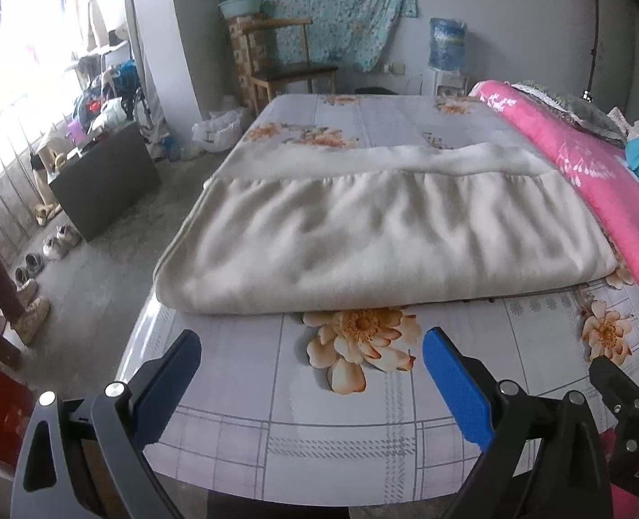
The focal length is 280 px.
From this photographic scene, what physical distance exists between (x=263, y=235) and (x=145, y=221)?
1204 millimetres

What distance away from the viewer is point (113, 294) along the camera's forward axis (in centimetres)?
88.1

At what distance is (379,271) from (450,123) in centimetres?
50.2

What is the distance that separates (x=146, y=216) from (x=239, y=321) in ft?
4.093

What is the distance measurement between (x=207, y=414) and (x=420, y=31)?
2.221 metres

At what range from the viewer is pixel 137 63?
3.957 ft

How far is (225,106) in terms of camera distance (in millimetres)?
1602

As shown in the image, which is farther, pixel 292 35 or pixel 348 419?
pixel 292 35

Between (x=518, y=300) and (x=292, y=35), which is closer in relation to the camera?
(x=518, y=300)

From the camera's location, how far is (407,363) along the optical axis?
188 mm

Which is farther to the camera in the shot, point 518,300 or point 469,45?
point 469,45

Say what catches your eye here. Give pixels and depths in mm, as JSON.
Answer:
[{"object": "cream garment", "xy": [379, 230], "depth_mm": 241}, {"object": "wooden chair", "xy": [293, 67], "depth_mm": 1323}, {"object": "bed", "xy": [333, 443], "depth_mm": 155}]

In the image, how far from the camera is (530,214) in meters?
0.231

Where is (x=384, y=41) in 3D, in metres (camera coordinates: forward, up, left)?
(1.453, 1.507, -0.463)

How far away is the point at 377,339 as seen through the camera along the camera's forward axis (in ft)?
0.668

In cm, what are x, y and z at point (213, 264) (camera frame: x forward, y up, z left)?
(23.8, -0.4, 9.5)

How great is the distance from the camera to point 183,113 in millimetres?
1458

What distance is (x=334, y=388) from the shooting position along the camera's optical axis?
0.595ft
